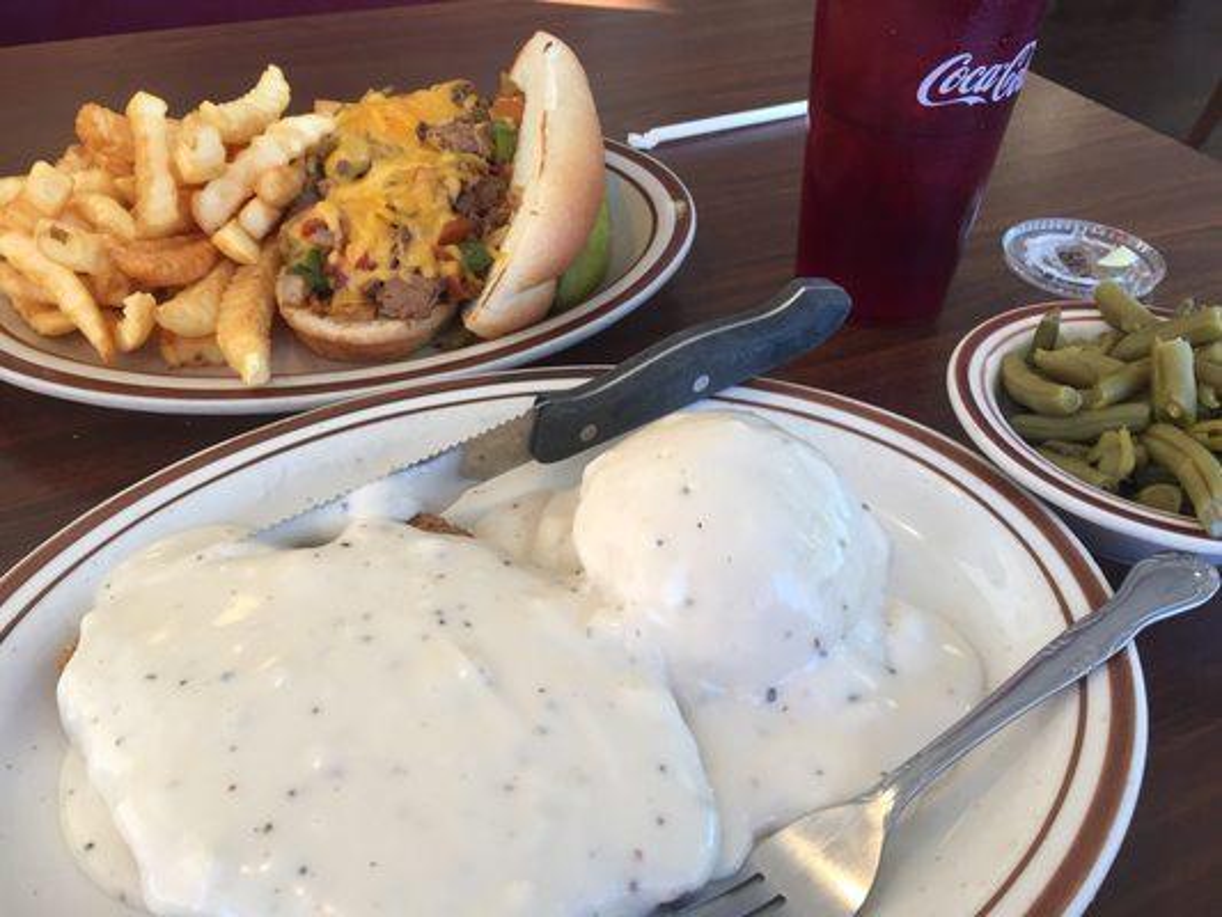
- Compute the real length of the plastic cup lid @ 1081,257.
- roughly 2.6 in
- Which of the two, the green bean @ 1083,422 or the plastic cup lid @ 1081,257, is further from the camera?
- the plastic cup lid
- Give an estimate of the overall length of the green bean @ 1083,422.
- roughly 1.7 in
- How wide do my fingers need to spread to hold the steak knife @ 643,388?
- roughly 0.8 in
